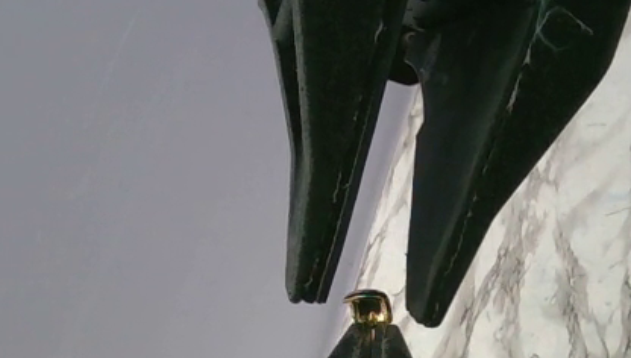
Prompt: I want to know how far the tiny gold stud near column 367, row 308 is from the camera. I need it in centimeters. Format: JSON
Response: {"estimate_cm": 14.4}

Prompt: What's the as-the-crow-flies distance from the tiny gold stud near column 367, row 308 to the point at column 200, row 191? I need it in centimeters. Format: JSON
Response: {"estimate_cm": 52.1}

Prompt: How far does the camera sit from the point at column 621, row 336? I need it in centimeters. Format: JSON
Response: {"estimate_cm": 36.0}

